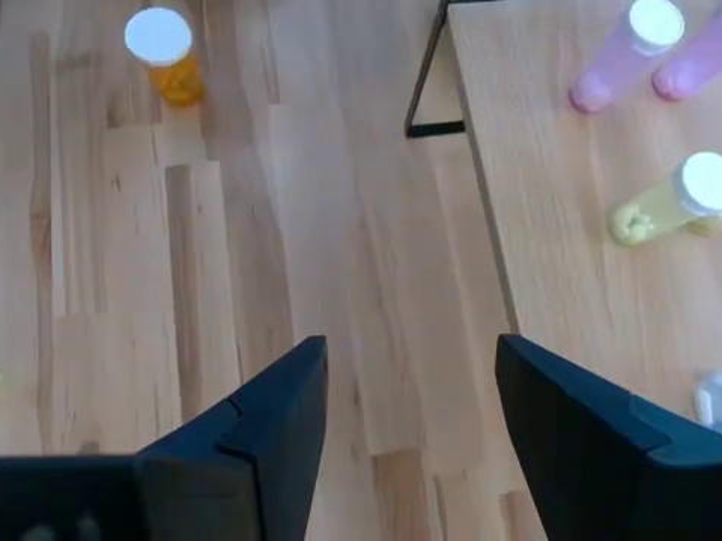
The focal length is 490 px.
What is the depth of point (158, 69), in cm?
35.6
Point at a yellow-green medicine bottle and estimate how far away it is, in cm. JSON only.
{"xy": [700, 194], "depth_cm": 20.1}
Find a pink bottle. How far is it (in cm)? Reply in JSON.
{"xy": [650, 30], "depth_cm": 21.8}
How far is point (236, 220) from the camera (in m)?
0.392
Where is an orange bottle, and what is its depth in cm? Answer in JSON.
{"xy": [158, 36], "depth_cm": 35.0}
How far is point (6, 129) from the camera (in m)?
0.390
